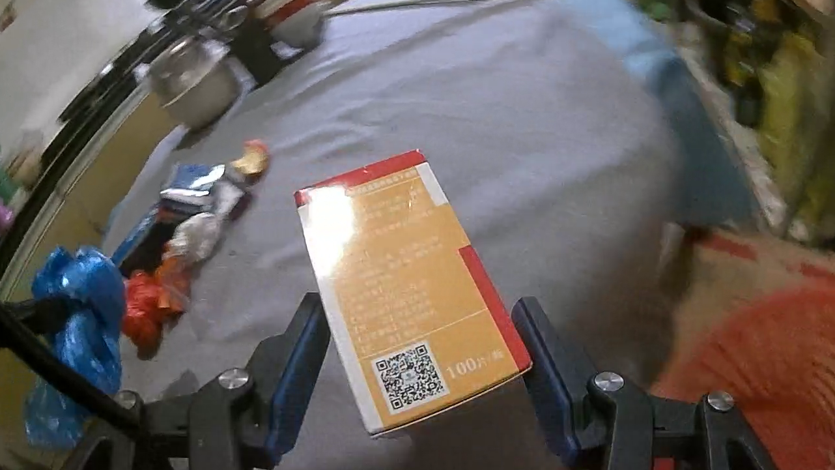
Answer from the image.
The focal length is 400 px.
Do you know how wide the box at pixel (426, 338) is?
About 4.6 centimeters.
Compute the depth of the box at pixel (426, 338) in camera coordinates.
About 10.0 centimeters.
